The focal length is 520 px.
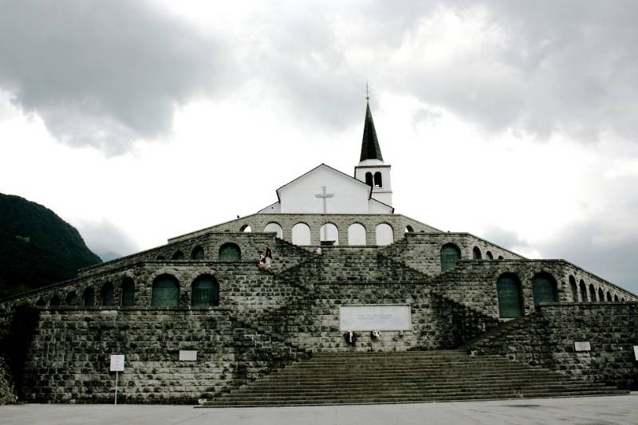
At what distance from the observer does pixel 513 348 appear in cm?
2048

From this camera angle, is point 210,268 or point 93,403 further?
point 210,268

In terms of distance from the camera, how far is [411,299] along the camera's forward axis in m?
23.4

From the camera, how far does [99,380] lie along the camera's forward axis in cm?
1905

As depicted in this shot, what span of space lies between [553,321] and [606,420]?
10.4 metres

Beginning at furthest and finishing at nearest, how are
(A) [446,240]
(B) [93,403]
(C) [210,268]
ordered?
(A) [446,240] → (C) [210,268] → (B) [93,403]

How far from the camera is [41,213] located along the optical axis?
252 feet

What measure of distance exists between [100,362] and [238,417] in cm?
844

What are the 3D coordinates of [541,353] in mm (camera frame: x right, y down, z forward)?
(8811, 5600, 20641)

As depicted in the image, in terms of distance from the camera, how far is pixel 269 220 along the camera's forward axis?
1417 inches

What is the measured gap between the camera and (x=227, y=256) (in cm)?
3081

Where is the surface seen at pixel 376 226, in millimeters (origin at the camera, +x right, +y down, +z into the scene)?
(3973, 932, 35750)

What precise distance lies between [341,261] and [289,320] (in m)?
7.25

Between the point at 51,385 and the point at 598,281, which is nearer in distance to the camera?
the point at 51,385

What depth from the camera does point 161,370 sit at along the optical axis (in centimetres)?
1923

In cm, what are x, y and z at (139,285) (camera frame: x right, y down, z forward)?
(-886, 357, 2562)

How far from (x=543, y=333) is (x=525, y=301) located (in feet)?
17.9

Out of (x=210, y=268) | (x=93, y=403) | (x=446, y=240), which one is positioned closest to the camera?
(x=93, y=403)

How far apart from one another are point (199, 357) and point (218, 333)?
1078mm

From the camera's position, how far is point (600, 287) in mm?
34031

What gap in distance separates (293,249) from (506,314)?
11971 mm

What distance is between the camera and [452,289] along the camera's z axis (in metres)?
25.9

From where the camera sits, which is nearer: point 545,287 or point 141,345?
point 141,345
